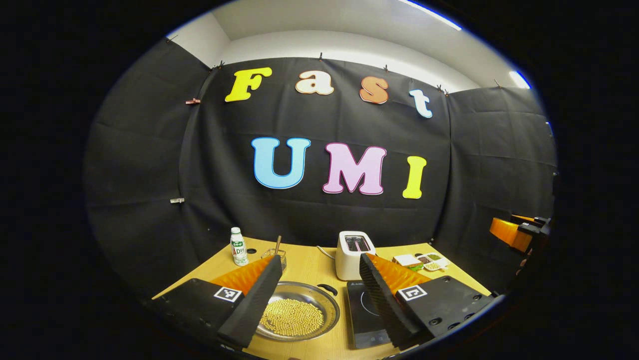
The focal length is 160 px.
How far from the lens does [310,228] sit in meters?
0.888

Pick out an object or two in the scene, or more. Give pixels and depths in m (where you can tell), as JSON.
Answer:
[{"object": "shallow steel pot", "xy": [324, 310]}, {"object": "wire basket", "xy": [280, 256]}, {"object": "black handle", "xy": [326, 290]}, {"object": "small bottle", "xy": [239, 246], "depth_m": 0.538}, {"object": "black induction cooktop", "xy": [364, 312]}, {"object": "white toaster", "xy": [353, 255], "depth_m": 0.484}]

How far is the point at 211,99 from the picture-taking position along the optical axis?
2.566ft

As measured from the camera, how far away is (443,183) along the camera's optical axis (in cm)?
87.2

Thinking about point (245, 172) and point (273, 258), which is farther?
point (245, 172)

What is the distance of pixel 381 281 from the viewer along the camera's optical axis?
8.9 cm

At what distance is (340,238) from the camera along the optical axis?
24.28 inches

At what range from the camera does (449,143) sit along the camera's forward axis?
854 millimetres

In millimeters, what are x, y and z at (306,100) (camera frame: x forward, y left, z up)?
(829, 73, 554)

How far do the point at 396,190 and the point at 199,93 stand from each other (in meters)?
1.564

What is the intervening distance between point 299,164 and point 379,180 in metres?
0.454

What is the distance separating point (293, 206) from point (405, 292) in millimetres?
842

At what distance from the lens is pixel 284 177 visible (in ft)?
2.813

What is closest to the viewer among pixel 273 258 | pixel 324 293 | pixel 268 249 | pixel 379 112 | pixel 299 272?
pixel 273 258

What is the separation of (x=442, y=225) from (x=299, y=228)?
1035 mm

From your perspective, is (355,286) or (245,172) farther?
(245,172)

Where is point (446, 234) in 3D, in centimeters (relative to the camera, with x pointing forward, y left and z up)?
(83.7, -94.2, -43.0)

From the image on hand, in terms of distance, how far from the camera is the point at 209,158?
2.682ft
